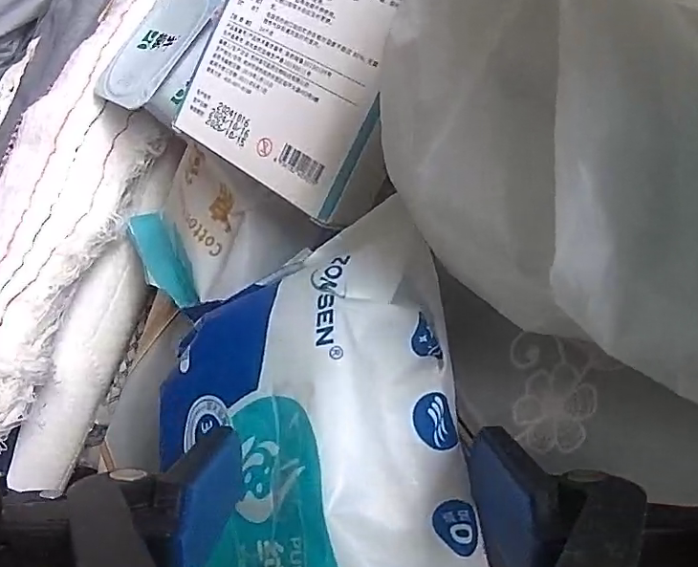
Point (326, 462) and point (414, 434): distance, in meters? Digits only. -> 0.019
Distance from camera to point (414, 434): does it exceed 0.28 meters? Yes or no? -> No
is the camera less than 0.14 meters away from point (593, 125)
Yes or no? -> Yes
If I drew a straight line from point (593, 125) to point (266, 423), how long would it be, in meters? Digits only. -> 0.092
